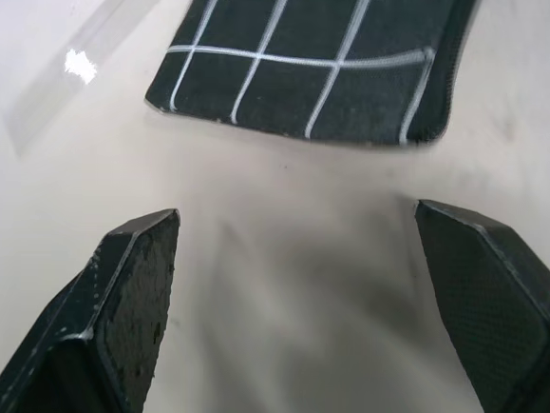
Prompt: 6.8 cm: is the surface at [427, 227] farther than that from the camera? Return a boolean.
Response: True

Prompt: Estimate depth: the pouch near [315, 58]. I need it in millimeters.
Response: 134 mm

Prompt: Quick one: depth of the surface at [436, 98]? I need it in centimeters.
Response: 11.1 cm

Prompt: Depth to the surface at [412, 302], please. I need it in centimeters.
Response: 10.1 cm

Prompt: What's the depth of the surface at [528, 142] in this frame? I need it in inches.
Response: 4.1 in

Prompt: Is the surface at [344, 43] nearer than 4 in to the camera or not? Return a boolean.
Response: False

